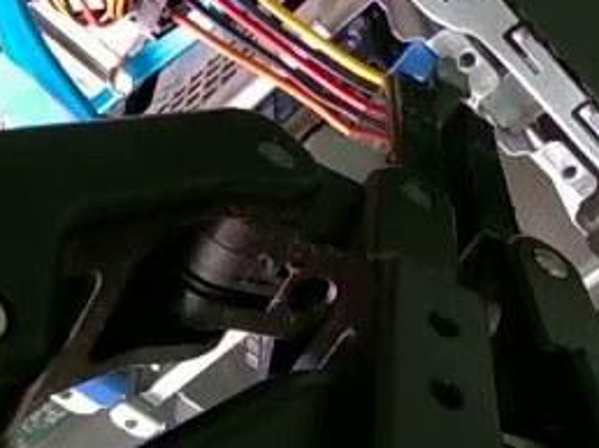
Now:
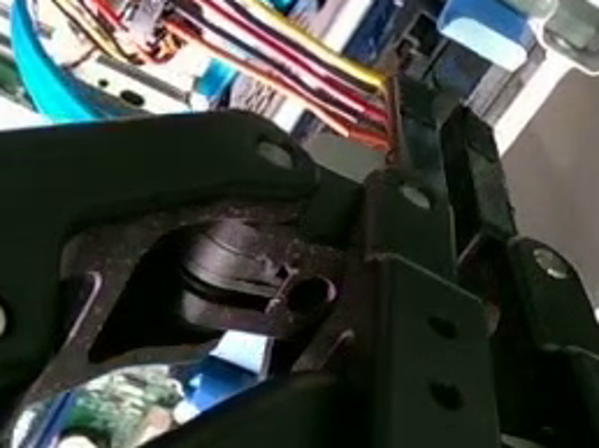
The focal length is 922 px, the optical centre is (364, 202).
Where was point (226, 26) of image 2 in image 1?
moved
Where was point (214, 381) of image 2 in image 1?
hidden
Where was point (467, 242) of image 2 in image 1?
on the gripper
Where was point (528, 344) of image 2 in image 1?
on the gripper
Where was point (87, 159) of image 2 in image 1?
on the gripper
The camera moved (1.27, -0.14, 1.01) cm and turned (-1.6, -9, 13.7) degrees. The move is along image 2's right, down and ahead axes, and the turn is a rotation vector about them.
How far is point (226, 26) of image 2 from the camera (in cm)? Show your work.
In image 1: it moved, so can't triangulate
Depth by eye ≈ 16.5 cm
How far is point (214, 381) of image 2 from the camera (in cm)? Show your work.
In image 1: hidden, so can't triangulate
Depth by eye ≈ 20.8 cm
